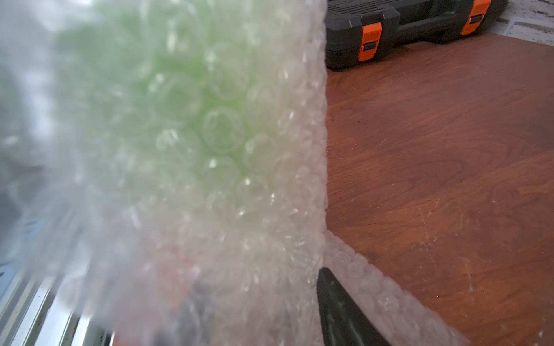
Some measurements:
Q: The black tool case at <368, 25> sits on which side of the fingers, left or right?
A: right
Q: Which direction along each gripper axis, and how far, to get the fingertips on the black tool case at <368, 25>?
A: 16.1 centimetres right; 14.3 centimetres up; 31.9 centimetres forward
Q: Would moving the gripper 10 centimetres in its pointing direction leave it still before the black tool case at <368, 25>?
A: yes
